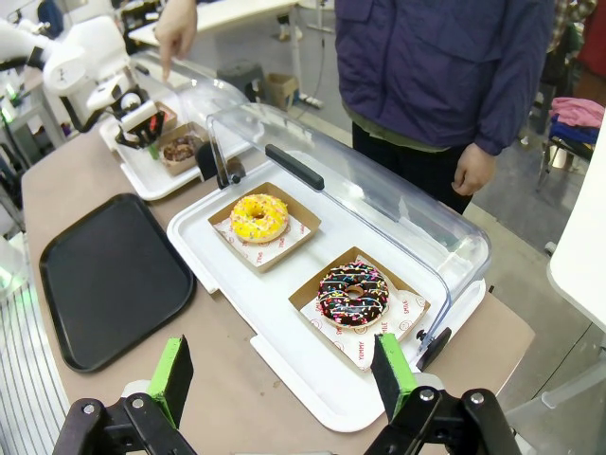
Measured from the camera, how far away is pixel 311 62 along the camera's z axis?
258.3cm

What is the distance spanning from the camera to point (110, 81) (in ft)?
1.788

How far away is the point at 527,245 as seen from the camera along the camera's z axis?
4.716 feet

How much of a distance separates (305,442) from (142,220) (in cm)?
49.1

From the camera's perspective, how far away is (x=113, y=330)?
0.467m

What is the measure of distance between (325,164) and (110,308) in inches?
16.12

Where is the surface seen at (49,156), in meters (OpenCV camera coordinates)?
(-0.798, -0.243, 0.849)

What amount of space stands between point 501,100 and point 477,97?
0.162 ft

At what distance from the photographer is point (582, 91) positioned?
1.677 metres

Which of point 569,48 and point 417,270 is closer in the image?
point 417,270

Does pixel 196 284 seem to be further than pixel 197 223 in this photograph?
No

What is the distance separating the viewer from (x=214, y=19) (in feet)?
4.717

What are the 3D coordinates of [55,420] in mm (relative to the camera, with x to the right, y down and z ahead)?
(-482, 361, 467)

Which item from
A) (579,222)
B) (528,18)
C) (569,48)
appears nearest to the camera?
(528,18)

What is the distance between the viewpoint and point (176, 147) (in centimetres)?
71.2

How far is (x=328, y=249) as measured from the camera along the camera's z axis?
528 millimetres

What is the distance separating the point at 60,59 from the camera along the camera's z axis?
45.6 centimetres

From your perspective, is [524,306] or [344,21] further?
[524,306]

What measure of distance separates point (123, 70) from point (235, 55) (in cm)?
207.8

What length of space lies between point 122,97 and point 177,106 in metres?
0.353

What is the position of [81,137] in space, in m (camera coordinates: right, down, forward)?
(-0.689, -0.299, 0.881)

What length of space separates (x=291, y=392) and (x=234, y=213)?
0.295 metres

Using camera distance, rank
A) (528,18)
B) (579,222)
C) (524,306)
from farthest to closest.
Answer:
(524,306)
(579,222)
(528,18)
